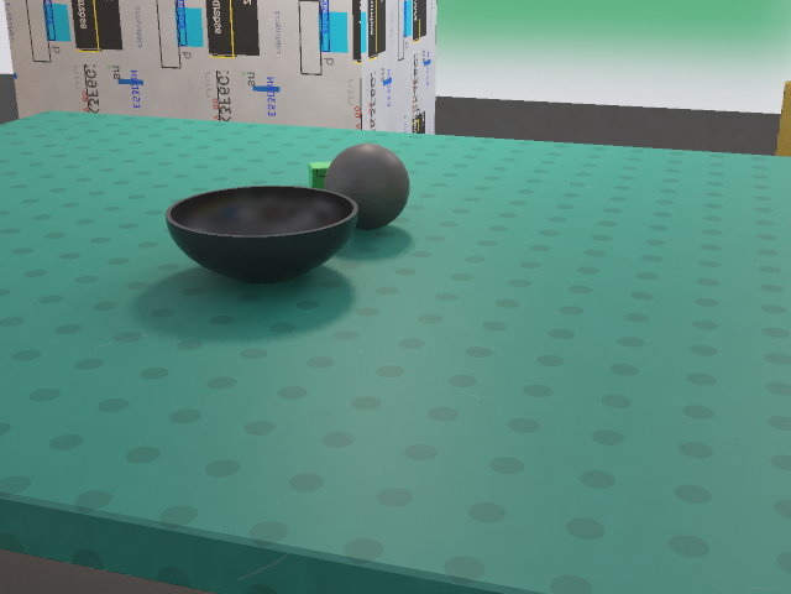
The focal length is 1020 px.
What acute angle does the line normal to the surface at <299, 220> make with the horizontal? around 40 deg
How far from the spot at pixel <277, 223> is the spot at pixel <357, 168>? around 74mm
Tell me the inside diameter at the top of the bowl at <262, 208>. around 124mm
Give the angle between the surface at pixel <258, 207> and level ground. around 65 deg
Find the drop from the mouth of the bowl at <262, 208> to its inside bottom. around 38mm
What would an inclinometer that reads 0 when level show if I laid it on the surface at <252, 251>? around 73 deg
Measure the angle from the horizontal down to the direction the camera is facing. around 20 deg
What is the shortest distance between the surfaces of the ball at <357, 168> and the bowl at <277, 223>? around 29mm
